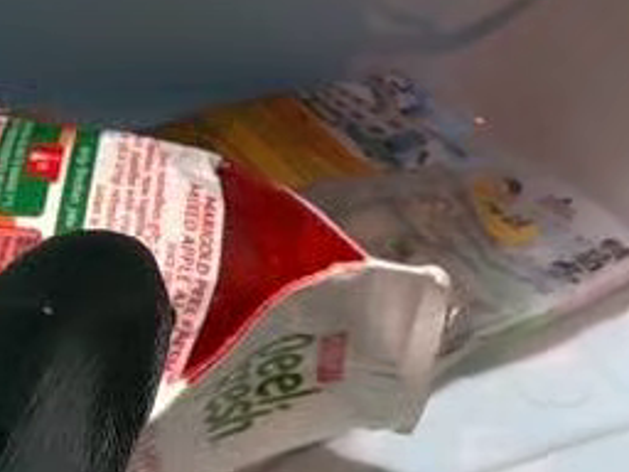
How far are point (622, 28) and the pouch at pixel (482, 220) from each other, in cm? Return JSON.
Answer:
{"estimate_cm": 8.5}
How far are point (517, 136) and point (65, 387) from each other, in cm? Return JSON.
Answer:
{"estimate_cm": 30.9}
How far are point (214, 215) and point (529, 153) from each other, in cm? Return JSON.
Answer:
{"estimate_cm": 18.7}
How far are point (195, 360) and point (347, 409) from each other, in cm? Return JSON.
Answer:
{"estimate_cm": 5.1}
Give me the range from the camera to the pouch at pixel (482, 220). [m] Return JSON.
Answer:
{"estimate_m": 0.315}
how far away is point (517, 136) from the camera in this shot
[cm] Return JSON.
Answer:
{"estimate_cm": 36.7}
